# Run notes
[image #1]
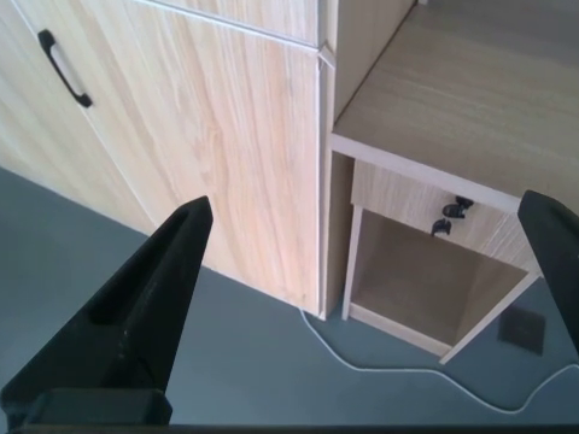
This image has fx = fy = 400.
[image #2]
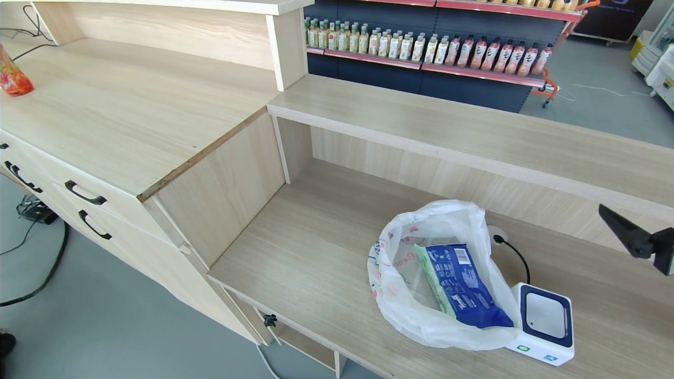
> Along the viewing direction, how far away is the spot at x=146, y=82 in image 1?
Looks like 54.4 centimeters.
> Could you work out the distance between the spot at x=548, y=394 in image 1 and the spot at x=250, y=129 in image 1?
I get 95.3 centimeters.
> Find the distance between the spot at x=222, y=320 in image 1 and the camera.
Around 107.5 centimeters.
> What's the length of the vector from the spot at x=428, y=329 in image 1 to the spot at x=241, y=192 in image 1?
Close to 54.4 centimeters.
